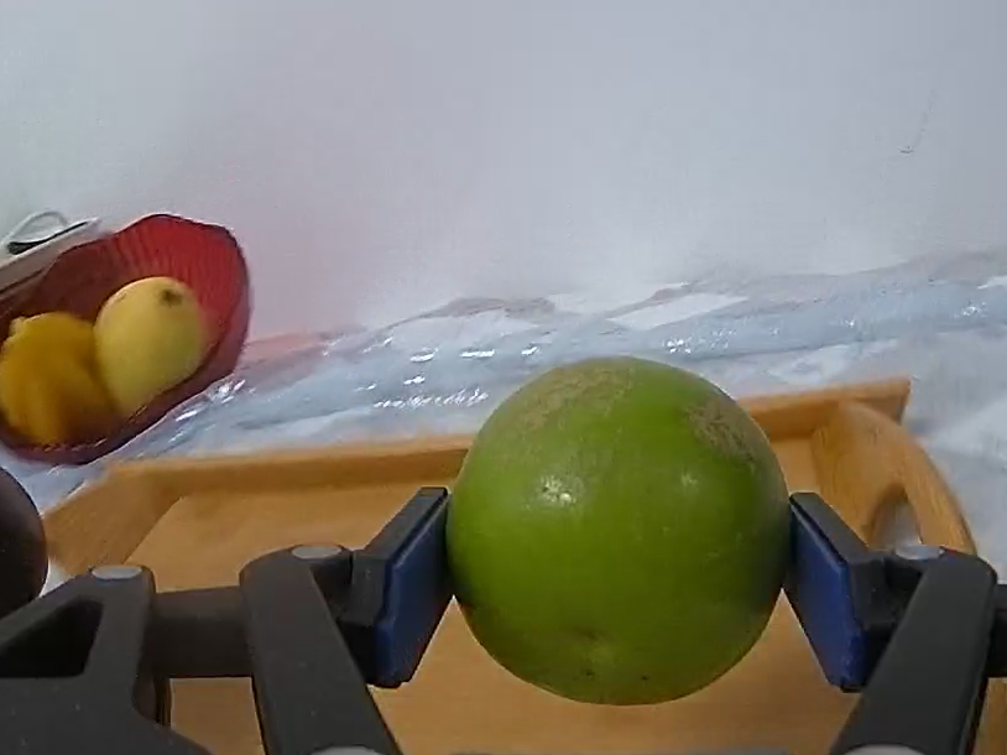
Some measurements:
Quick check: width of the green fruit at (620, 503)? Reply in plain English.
I'd put it at 1.9 inches.
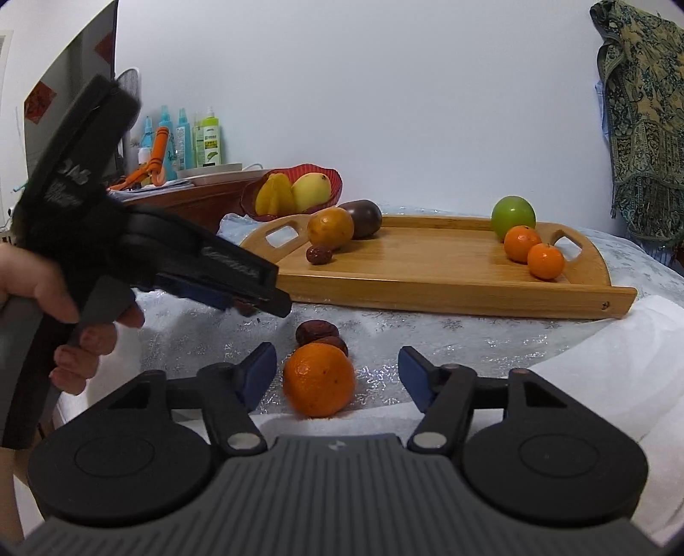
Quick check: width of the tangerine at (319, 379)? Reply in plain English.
I'd put it at 1.2 inches.
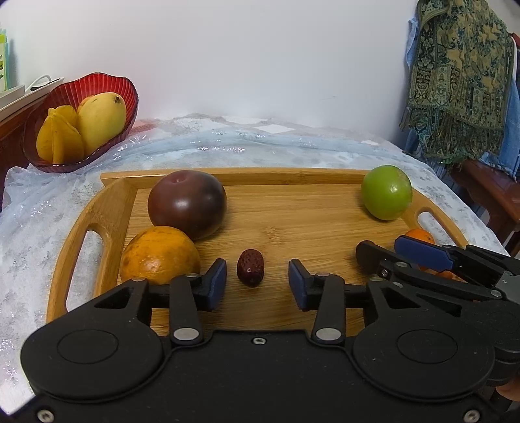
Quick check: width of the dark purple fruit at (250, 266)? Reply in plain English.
I'd put it at 0.7 inches.
